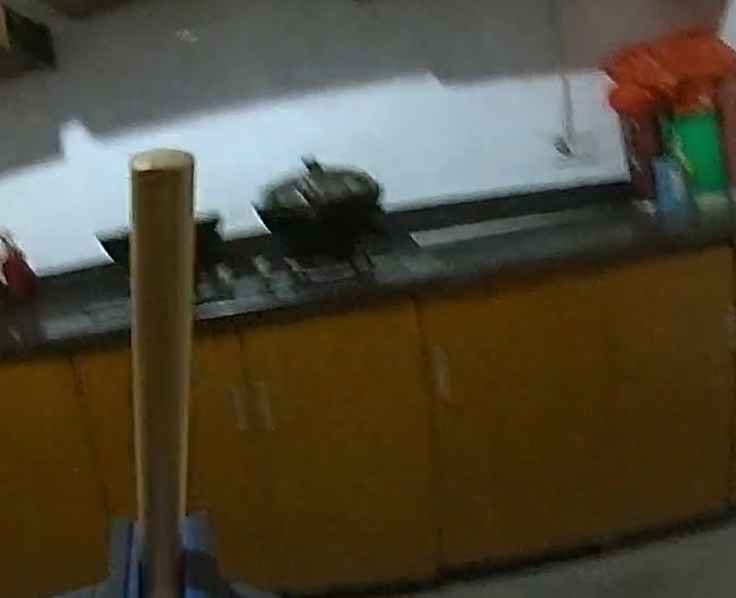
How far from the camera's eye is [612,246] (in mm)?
1483

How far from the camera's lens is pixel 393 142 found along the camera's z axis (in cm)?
197.3

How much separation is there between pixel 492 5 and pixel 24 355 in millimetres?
1608

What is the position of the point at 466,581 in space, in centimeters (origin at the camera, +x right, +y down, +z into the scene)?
(27.4, 67.6, 162.9)

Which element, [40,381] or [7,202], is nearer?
[40,381]

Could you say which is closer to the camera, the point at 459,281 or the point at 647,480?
the point at 459,281

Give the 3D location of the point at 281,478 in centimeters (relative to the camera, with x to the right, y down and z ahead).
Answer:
(-18.2, 39.5, 150.4)

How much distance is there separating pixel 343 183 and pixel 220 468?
70.1 cm

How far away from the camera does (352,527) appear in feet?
5.057

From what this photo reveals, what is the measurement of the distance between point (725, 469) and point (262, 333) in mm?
1219

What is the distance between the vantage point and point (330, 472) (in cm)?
151.1

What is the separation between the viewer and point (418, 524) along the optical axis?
1.552m

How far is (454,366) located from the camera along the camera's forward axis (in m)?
1.493

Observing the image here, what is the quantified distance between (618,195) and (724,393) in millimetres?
702

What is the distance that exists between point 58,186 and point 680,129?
182.0 centimetres

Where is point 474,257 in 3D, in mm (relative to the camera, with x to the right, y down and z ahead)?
(242, -93, 1563)

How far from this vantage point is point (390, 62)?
6.366 feet

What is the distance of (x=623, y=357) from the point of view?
152.1 cm

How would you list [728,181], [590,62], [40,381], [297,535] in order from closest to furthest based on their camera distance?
[40,381] → [297,535] → [728,181] → [590,62]

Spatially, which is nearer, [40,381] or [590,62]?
[40,381]

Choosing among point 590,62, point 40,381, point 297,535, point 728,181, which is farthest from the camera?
point 590,62

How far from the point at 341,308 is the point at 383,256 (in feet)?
0.959

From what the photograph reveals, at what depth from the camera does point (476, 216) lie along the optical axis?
2.008 metres
